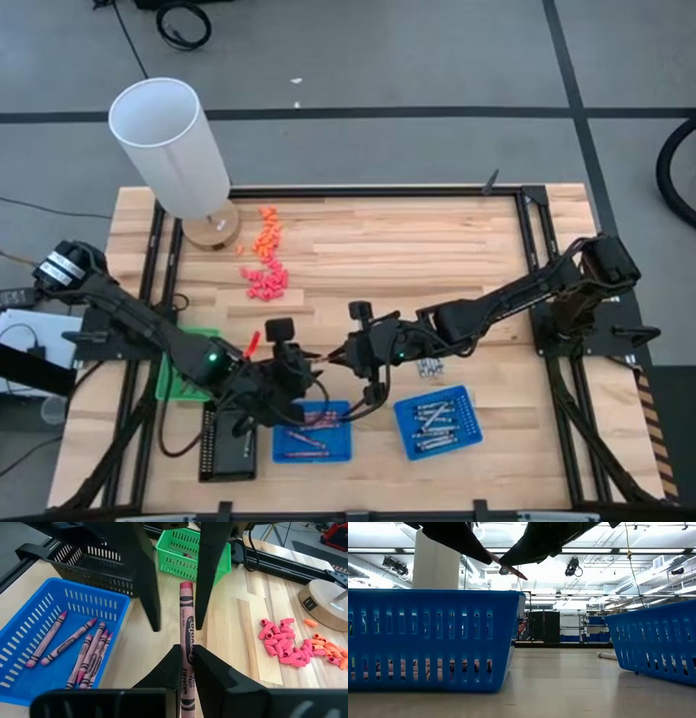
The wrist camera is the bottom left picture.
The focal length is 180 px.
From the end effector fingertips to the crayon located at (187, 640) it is one centimetre.
